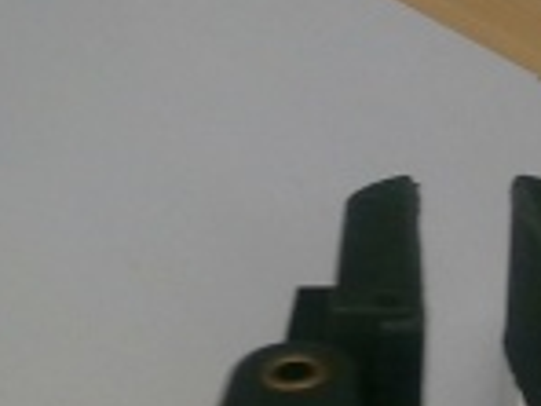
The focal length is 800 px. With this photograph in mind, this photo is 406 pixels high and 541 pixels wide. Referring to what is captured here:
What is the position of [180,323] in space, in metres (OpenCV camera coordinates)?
(-0.032, 0.045, 0.304)

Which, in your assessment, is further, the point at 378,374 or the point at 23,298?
the point at 23,298

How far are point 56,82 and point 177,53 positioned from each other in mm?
60

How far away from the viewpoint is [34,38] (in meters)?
0.423

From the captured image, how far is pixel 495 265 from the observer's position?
1.031 feet

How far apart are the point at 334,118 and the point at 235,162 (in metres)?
0.053

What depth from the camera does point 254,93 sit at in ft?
1.275

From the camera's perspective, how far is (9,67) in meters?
0.409

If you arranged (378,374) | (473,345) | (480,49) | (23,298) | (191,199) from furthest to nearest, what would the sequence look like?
(480,49) → (191,199) → (23,298) → (473,345) → (378,374)

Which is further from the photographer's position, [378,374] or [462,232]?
[462,232]

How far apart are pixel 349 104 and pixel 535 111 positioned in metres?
0.091

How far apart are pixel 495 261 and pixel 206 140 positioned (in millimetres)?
141

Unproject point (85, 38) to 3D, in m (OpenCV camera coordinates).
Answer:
(-0.093, -0.085, 0.422)

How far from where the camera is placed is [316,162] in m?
0.356

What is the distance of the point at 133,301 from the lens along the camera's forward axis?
0.312 m

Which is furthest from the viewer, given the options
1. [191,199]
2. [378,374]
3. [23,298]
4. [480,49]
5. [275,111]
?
[480,49]

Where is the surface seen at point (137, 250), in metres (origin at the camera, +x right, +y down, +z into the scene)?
(-0.052, 0.019, 0.328)

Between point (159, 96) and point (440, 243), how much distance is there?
0.155m

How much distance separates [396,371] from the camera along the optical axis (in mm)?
75

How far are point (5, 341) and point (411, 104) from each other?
20.5 cm

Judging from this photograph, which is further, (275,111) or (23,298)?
(275,111)

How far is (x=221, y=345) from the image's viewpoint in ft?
0.974

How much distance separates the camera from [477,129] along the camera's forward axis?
0.366 meters
